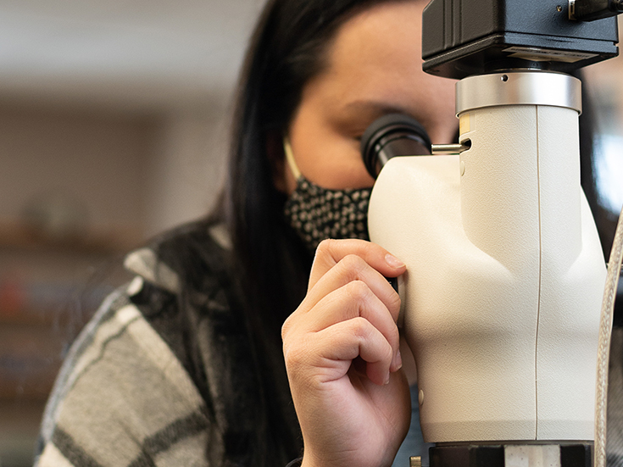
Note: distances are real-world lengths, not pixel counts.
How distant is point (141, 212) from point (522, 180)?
18.9 feet

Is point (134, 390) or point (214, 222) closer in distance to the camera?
point (134, 390)

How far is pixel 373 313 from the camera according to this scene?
58 cm

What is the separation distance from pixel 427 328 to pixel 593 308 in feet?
0.32

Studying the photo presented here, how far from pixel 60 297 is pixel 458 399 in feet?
17.2

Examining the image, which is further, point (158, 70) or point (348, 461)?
point (158, 70)

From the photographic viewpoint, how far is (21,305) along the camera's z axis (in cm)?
551

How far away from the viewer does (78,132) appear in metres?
6.02

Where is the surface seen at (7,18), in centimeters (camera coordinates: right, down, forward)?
(-134, -95, 434)

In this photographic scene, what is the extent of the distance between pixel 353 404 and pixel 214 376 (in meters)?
0.32

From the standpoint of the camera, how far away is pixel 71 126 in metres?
6.01

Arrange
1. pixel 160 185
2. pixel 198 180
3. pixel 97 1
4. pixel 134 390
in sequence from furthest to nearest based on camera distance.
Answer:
pixel 160 185 > pixel 97 1 > pixel 198 180 > pixel 134 390

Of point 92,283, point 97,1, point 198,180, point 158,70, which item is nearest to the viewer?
point 92,283

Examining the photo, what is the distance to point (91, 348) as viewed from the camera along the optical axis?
90cm

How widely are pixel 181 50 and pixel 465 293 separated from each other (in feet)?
14.4

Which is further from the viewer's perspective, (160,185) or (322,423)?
(160,185)

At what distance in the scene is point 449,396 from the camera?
558 mm

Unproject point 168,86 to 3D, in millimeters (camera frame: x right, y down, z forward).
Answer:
(-795, -822, 5388)

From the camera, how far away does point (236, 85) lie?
108 cm

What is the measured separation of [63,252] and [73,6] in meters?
2.03

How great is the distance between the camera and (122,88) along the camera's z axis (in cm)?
546

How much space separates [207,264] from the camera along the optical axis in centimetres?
97

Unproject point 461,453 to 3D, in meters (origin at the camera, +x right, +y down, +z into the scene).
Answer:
(0.09, 0.13, 0.54)
